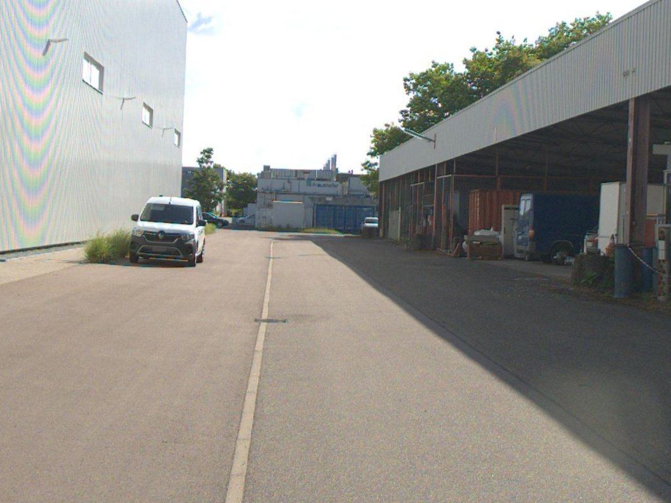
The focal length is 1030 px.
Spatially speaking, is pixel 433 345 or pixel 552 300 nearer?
pixel 433 345

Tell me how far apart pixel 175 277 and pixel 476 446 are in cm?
1723

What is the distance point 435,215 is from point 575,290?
27.0 metres

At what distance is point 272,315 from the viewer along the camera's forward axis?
649 inches

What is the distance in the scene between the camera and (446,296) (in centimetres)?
1994

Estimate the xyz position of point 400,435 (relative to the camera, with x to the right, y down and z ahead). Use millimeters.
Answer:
(458, 1239, 7295)

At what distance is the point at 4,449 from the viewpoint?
6.35 metres

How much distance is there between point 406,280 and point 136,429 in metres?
17.8

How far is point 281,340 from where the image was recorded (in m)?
13.0

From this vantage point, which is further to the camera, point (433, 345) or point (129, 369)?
point (433, 345)

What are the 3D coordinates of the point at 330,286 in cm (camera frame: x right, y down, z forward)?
(-12, 72, 2266)

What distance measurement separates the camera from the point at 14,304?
1498 centimetres

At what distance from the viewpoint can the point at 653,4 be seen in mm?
20343

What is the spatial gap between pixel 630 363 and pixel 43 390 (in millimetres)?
6108

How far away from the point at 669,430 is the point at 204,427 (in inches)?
133

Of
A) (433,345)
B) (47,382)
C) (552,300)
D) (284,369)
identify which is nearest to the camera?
(47,382)

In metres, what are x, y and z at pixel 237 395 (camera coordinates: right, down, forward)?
(-0.84, 1.18, 8.81)

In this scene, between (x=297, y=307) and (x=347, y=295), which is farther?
(x=347, y=295)

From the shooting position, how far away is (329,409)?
8.23 meters

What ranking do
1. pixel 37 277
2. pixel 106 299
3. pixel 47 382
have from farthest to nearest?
pixel 37 277 → pixel 106 299 → pixel 47 382

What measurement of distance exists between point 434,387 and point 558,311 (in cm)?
800

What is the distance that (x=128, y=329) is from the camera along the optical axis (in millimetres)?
13184

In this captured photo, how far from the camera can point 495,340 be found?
12817 mm
